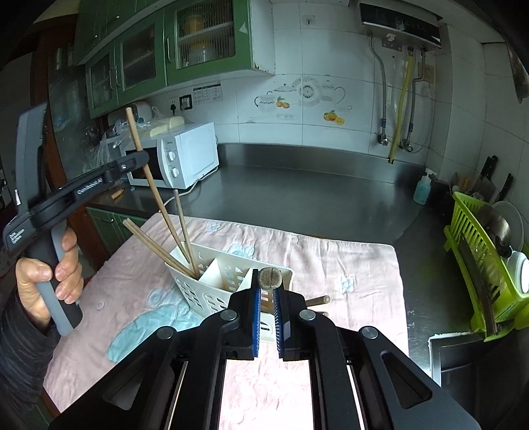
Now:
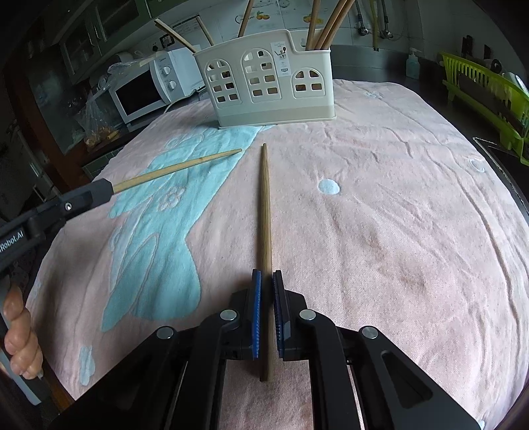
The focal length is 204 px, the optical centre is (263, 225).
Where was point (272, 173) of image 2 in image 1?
hidden
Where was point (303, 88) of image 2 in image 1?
hidden
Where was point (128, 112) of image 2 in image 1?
[134, 176]
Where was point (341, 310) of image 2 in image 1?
out of view
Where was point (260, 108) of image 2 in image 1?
hidden
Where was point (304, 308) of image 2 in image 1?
on the gripper
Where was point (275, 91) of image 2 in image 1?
hidden
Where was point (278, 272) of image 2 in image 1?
out of view
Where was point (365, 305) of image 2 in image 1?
out of view
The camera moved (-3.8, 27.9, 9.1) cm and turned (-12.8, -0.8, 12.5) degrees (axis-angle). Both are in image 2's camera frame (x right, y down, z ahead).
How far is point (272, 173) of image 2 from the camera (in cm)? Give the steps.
Match in image 1: hidden, so can't triangulate
Estimated depth ≈ 20.2 cm
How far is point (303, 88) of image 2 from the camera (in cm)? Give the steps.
Match in image 1: hidden, so can't triangulate
Estimated depth ≈ 22.8 cm
